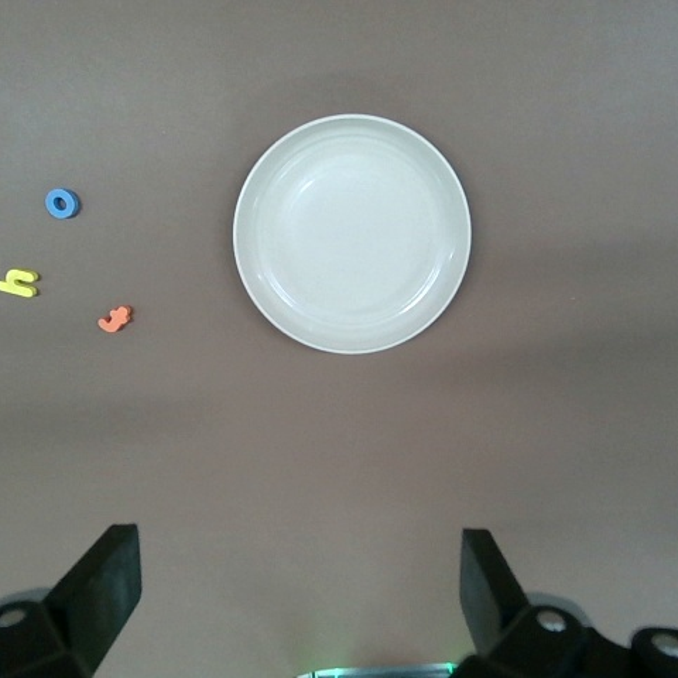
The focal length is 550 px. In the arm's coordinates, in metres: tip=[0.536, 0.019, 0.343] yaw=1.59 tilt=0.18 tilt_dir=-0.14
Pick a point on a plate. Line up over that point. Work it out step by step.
Plate: pixel (352, 218)
Where the gripper would land: (335, 299)
Error right in the image: about 0.014 m
Error up in the image: about 0.071 m
Image right, in the arm's axes = (cos(yaw), sin(yaw)) = (cos(1.59), sin(1.59)) = (-0.019, 1.000)
Image up, in the arm's axes = (-sin(yaw), cos(yaw)) = (-1.000, -0.019)
Move = error right * image right + error up * image up = 0.014 * (-0.019, 1.000) + 0.071 * (-1.000, -0.019) = (-0.071, 0.013) m
Target = tip + move = (0.536, 0.019) + (-0.071, 0.013) = (0.465, 0.032) m
Length of the move = sqrt((-0.071)^2 + 0.013^2) = 0.072 m
Lined up already (within 0.02 m)? 0.072 >= 0.02, so no
